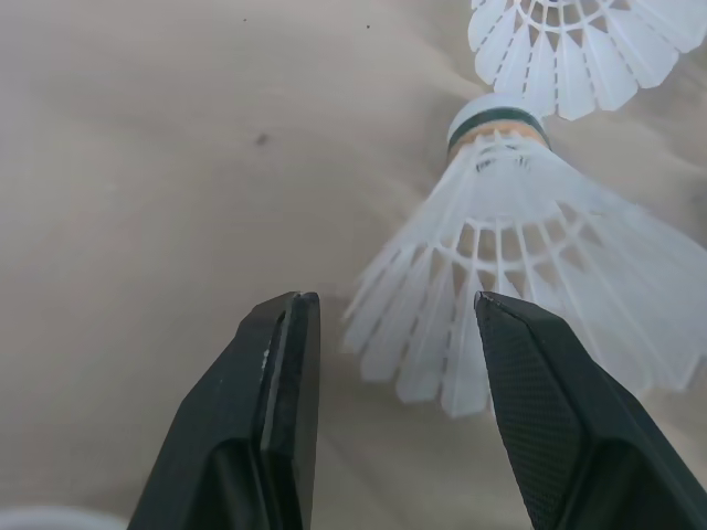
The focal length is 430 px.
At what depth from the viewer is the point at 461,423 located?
0.09 meters

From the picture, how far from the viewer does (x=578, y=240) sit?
0.355 feet

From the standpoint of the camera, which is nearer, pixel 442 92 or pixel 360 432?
pixel 360 432

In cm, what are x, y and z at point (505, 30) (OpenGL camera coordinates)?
(4.4, 6.8, -12.5)

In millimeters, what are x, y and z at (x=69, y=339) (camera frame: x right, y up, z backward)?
(-58, -15, -88)

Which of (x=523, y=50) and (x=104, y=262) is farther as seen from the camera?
(x=523, y=50)

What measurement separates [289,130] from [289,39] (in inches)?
1.21

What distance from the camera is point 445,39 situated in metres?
0.13

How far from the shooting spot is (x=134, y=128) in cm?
10.9

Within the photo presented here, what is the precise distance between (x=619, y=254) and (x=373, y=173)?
0.06m

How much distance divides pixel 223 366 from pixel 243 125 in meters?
0.07

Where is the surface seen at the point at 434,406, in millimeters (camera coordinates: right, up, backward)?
(17, -30, -93)

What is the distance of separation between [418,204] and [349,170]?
0.067ft

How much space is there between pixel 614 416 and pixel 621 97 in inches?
4.06

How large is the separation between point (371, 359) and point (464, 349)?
0.076 feet

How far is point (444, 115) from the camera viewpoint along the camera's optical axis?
12.6 centimetres

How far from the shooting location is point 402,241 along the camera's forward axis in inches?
4.32

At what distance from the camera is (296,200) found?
110mm

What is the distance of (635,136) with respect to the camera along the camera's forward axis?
128 mm

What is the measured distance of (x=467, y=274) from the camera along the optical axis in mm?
109

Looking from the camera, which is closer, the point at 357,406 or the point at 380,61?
the point at 357,406
